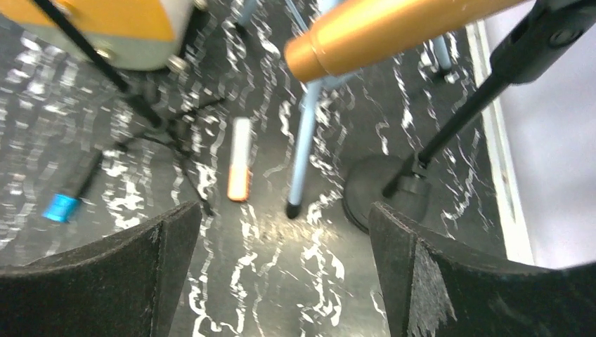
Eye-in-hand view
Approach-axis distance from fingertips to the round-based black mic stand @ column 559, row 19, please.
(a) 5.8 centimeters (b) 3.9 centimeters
b
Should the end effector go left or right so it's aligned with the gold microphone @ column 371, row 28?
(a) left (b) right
b
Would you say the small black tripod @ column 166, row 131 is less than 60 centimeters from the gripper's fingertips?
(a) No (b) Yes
b
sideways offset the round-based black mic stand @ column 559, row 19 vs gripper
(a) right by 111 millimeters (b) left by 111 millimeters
a
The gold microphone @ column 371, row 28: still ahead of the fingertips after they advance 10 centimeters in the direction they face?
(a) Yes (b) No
b
